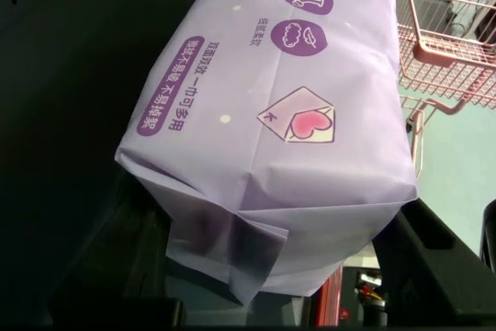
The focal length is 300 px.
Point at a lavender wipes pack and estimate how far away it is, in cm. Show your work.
Location: (264, 148)
Edge pixels: (119, 162), (404, 131)
Size in the image = sqrt((404 - 119)**2 + (162 - 131)**2) = 287 px
True size ~ 8.3 cm
Distance = focal length * true size / size in the image = 300 * 8.3 / 287 = 8.7 cm
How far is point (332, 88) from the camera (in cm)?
9.5
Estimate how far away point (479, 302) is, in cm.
6.7
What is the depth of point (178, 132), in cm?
8.7
